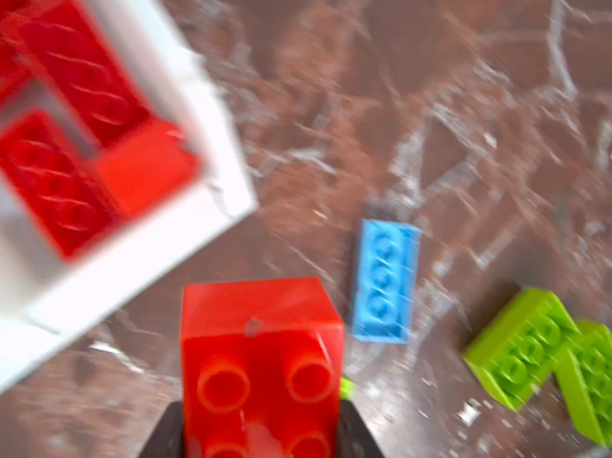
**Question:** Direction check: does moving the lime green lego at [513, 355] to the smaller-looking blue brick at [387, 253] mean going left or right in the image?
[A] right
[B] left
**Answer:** B

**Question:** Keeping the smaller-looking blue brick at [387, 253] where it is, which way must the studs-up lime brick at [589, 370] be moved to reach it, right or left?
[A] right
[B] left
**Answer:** B

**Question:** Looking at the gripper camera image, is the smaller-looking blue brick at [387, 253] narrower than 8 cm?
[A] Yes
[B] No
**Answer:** A

